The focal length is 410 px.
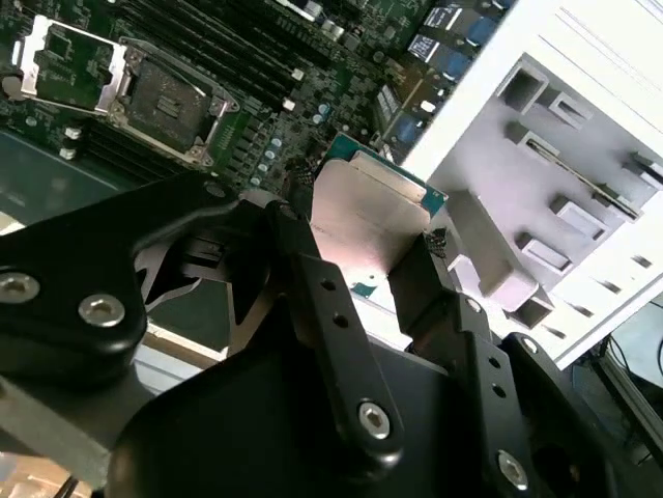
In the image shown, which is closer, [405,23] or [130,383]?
[130,383]

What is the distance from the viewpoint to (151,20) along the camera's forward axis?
1.010ft

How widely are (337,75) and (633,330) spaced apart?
1.540 meters

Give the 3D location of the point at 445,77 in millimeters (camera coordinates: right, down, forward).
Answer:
(63, -91, 220)

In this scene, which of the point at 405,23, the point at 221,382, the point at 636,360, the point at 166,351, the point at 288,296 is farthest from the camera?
the point at 636,360

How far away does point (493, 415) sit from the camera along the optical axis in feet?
0.250

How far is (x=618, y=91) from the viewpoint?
0.347 meters

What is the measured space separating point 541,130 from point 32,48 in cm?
40.0

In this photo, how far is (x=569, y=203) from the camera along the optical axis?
0.380m

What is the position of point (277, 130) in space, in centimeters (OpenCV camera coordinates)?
(-4.5, -10.0, 35.1)

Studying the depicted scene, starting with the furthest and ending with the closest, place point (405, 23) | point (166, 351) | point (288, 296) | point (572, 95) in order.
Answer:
point (572, 95) > point (405, 23) > point (166, 351) > point (288, 296)

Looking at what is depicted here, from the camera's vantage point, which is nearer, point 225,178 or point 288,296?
point 288,296

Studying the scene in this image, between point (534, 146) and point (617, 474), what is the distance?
319 mm

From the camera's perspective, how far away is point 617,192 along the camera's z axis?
386 mm

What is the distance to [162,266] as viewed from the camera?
0.100 meters

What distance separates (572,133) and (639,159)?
6.5 centimetres

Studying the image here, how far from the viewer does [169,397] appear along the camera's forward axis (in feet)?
0.197

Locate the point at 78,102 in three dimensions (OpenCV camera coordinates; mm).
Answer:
(-211, -122, 342)

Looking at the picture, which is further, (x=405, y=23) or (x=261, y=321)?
(x=405, y=23)

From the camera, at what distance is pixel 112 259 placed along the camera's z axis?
72 mm

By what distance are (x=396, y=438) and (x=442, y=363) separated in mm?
44

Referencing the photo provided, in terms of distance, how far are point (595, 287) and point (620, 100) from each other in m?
0.204

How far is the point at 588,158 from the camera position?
1.216ft
